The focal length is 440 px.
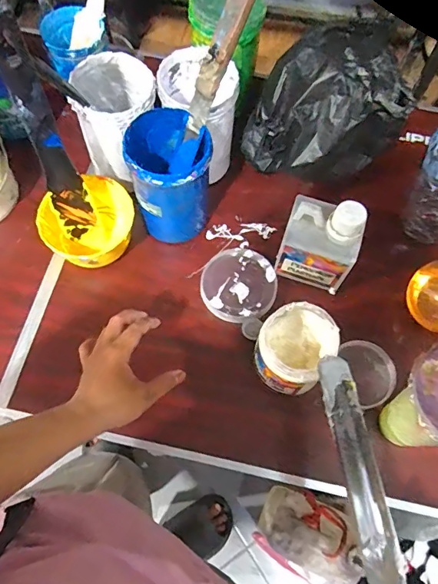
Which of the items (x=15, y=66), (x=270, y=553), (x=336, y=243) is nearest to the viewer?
(x=15, y=66)

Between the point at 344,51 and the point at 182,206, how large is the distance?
0.824ft

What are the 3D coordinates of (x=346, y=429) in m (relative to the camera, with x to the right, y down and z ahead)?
(0.110, 0.118, 0.381)

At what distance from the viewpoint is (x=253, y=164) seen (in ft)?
1.99

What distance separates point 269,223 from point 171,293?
0.551 feet

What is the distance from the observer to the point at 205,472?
1.12m

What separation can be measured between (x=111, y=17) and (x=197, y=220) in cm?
113.9

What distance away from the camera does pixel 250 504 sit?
3.565ft

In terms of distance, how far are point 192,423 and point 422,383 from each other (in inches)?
10.16

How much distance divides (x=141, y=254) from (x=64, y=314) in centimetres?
12.6

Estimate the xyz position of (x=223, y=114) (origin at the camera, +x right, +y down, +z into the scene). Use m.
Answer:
(0.006, -0.211, 0.527)

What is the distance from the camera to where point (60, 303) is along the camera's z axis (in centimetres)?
56.0

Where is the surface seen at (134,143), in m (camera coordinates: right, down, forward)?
(-0.099, -0.173, 0.514)

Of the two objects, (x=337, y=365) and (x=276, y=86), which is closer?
(x=337, y=365)

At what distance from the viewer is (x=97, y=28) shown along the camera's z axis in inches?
24.47

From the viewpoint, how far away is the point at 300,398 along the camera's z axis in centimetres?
51.7

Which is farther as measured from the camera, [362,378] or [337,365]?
[362,378]

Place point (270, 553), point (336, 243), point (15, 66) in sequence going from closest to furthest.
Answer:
point (15, 66) < point (336, 243) < point (270, 553)

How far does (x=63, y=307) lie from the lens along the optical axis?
559 mm

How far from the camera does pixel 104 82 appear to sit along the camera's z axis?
55.2 cm

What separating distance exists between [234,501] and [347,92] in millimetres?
957

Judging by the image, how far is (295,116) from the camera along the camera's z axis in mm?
528

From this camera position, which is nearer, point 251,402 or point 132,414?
point 132,414
